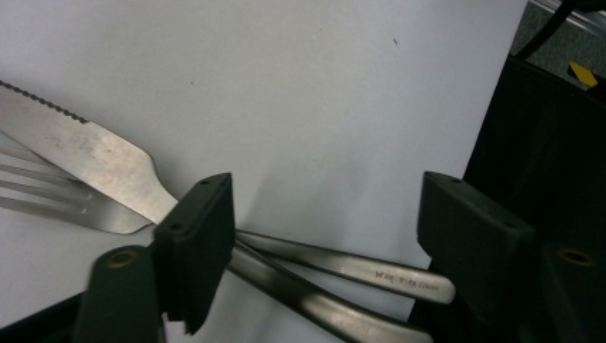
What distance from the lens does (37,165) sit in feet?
0.411

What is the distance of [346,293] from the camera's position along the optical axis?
0.435 ft

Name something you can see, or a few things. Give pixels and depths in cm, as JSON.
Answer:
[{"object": "shiny metal fork", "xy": [63, 200], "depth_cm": 12.3}, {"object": "shiny metal knife", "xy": [92, 160], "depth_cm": 11.3}]

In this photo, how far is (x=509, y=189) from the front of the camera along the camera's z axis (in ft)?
0.621

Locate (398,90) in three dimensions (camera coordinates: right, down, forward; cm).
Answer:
(4.6, -3.9, 15.0)

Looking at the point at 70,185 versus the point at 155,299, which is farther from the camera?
the point at 70,185

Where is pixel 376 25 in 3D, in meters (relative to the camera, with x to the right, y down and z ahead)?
(0.037, -0.073, 0.154)

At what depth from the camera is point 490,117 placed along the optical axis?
201mm

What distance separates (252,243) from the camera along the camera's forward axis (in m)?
0.128

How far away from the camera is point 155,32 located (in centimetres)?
14.0

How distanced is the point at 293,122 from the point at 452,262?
87 mm

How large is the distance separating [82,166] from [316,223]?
0.093 metres

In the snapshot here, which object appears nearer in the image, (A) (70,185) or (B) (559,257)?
(B) (559,257)

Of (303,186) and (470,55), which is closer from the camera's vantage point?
(303,186)

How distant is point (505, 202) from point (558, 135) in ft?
0.198

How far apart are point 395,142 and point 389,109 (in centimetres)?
1.6

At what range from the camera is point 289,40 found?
147 mm

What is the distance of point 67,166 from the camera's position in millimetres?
112
